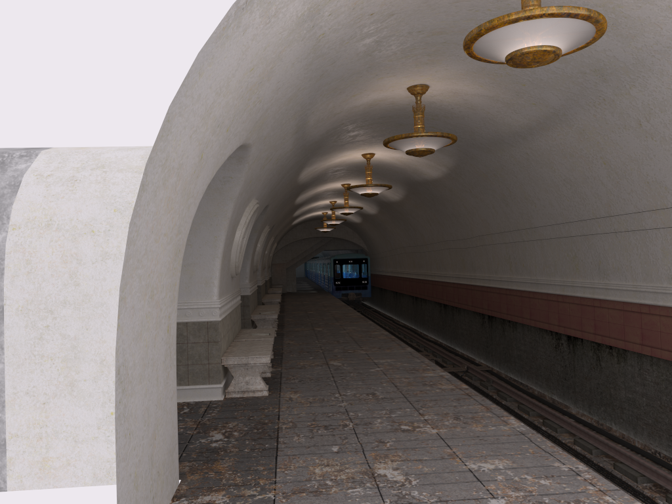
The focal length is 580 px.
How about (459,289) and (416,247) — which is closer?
(459,289)

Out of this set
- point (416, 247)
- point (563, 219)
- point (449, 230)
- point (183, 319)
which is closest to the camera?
point (183, 319)

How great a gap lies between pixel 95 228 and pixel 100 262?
28 cm

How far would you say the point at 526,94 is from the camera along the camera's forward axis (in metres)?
7.49

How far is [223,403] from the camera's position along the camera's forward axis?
6951 mm

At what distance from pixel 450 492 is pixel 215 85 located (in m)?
3.17

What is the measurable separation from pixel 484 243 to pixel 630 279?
18.3ft

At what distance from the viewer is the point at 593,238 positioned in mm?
8807

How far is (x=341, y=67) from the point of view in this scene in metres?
6.11

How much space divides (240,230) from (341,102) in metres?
2.28

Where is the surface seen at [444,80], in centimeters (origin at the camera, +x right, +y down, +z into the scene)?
(143, -226, 766)

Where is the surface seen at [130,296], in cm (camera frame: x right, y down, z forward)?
(-109, 24, 310)

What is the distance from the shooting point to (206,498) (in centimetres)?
413

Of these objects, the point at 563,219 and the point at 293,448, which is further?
the point at 563,219

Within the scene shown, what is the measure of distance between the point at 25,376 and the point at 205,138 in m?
2.30

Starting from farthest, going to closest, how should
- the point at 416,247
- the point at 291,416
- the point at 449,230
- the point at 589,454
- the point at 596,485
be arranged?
the point at 416,247 > the point at 449,230 > the point at 589,454 > the point at 291,416 > the point at 596,485

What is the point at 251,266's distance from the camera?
529 inches

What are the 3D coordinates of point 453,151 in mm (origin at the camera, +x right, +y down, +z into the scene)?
(2239, -1914, 11059)

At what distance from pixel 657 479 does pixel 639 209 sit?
326 cm

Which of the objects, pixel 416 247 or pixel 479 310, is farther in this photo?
pixel 416 247

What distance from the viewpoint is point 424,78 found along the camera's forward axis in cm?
758

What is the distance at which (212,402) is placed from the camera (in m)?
7.04

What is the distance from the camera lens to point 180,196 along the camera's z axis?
3.92 m
